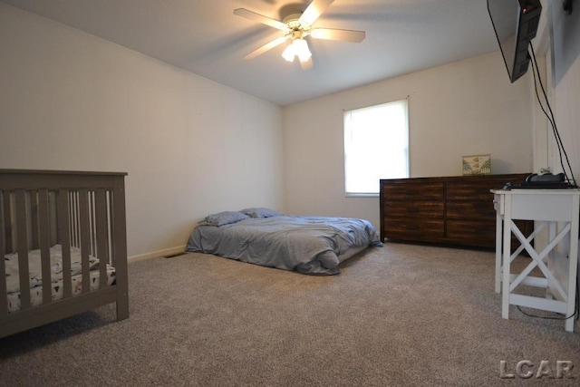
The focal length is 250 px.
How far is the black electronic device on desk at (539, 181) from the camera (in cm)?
141.3
